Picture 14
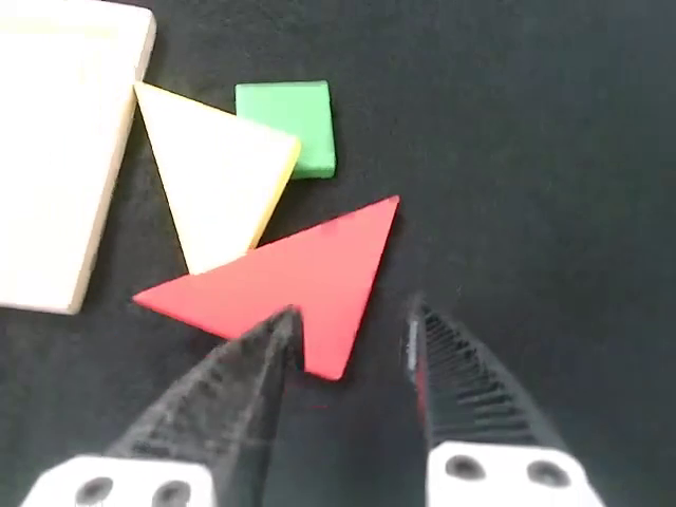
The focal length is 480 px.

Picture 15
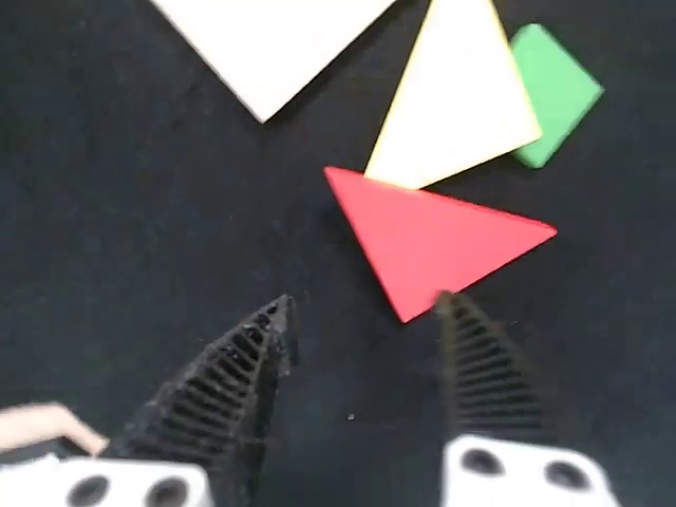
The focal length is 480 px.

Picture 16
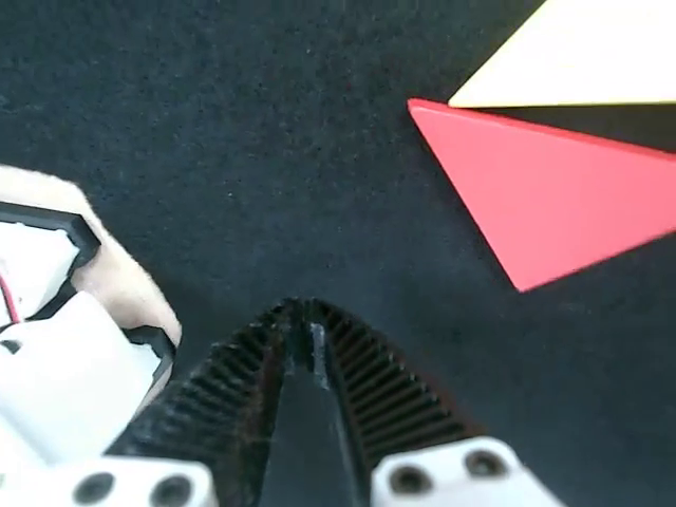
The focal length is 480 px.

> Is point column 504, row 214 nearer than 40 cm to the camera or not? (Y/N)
Y
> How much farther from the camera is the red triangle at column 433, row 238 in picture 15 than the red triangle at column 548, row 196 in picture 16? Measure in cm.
3 cm
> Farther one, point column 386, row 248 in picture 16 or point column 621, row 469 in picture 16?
point column 621, row 469 in picture 16
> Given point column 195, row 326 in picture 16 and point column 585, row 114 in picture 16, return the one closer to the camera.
point column 585, row 114 in picture 16
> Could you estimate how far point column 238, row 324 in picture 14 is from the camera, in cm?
16 cm
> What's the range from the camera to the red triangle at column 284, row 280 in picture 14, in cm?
17 cm
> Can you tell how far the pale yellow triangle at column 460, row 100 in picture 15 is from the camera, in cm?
17 cm
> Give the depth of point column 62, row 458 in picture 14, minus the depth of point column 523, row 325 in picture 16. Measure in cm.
-3 cm
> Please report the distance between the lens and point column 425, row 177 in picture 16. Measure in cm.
15 cm
